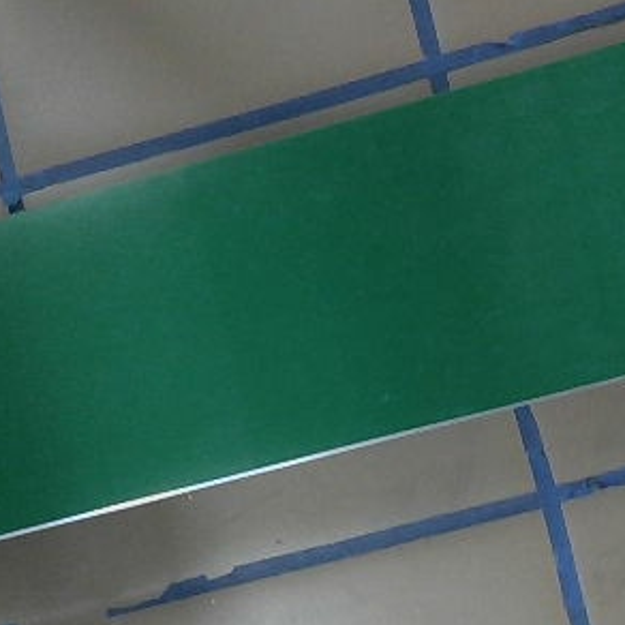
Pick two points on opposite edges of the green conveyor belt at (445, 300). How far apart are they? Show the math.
Real size ≈ 14.5 cm
Edge pixels: (396, 110), (475, 412)
Apparent size = √((475 - 396)² + (412 - 110)²) = 312 px
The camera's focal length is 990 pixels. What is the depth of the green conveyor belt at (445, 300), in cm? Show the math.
Depth = focal length × real size / apparent size = 990 × 14.5 / 312 = 46.0 cm
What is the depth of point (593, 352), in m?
0.45
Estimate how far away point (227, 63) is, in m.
0.54
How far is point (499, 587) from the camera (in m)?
0.53
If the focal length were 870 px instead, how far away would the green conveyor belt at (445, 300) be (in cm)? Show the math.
Depth = focal length × real size / apparent size = 870 × 14.5 / 312 = 40.4 cm
